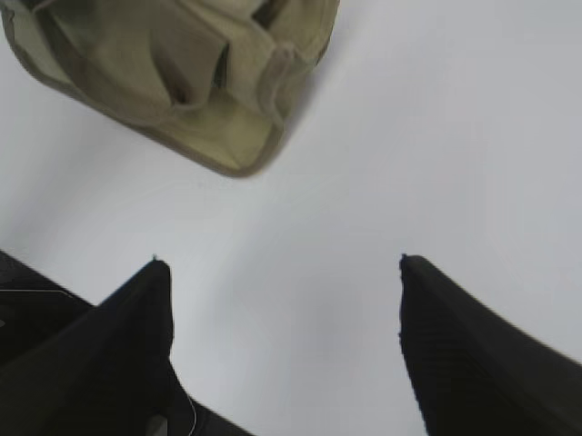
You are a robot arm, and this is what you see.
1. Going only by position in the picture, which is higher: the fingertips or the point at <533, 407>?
The fingertips are higher in the picture.
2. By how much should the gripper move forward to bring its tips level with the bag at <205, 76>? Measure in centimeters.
19.6 centimeters forward.
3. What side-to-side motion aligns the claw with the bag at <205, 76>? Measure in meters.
From here, 0.050 meters left.
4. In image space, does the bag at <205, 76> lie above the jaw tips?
Yes.
